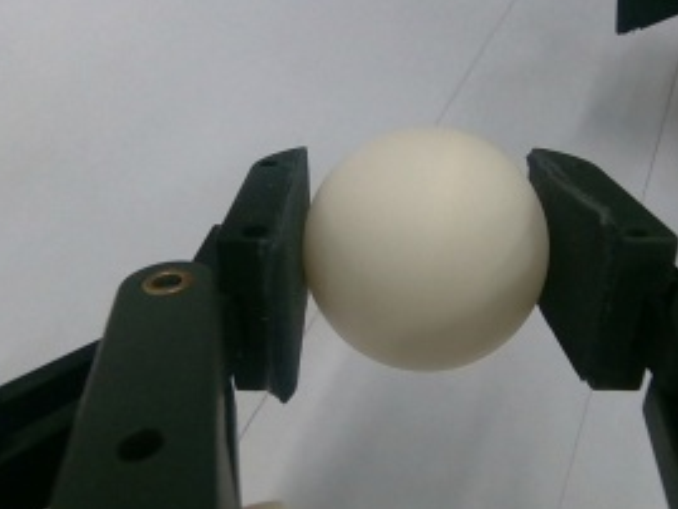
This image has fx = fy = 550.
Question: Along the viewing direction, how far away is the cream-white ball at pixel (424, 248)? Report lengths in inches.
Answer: about 2.7 inches

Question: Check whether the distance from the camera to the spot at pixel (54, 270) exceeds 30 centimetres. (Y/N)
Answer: N

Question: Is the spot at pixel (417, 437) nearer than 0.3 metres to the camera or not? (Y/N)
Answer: Y

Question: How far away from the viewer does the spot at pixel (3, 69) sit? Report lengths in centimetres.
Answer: about 20.9 centimetres

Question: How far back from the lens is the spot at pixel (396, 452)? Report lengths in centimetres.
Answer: about 16.1 centimetres

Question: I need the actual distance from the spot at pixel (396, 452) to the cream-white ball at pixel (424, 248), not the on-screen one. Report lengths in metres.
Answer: about 0.109 metres

